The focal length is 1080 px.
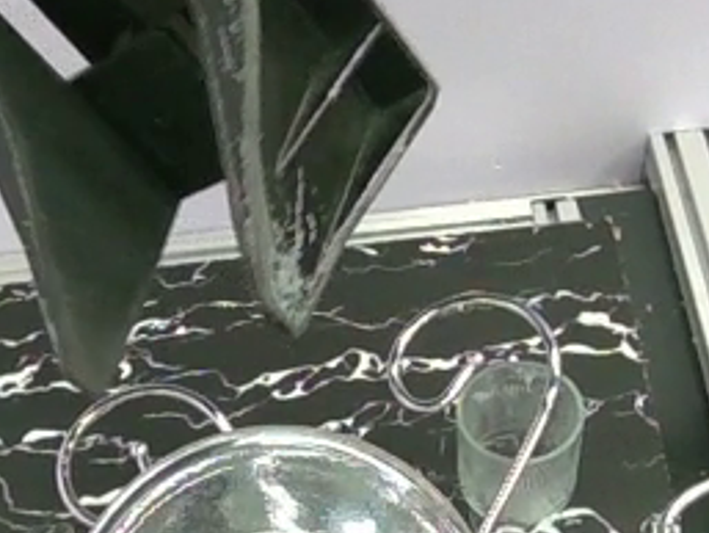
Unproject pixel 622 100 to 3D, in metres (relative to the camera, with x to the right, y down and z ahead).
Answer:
(0.200, -0.121, 0.846)

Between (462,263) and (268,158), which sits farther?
(462,263)

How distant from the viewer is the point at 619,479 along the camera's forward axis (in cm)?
67.4

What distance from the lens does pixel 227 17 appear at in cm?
25.0

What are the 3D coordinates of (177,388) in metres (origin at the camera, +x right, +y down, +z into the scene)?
(-0.126, 0.087, 0.762)

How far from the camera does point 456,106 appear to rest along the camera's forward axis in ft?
2.75

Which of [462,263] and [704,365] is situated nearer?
[704,365]

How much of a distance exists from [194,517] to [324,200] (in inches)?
5.58

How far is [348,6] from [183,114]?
0.07 m

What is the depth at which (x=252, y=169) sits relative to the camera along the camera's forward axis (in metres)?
0.24

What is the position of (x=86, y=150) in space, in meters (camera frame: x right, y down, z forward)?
(-0.077, -0.033, 0.312)

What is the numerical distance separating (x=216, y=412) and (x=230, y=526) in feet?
2.03

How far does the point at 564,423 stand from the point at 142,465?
0.953 ft

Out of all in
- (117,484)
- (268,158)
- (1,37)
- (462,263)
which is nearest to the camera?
(268,158)

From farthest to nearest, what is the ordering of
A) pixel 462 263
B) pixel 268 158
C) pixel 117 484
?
pixel 462 263, pixel 117 484, pixel 268 158

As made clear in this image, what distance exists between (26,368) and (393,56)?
58.4cm

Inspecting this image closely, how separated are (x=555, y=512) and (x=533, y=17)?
1.144 feet

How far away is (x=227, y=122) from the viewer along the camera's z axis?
0.25 metres

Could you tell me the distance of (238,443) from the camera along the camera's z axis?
13.4 centimetres

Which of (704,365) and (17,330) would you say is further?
(17,330)

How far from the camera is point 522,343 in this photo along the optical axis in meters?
0.75

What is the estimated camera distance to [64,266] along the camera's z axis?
0.957 feet

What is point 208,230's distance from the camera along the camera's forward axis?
86.2 centimetres
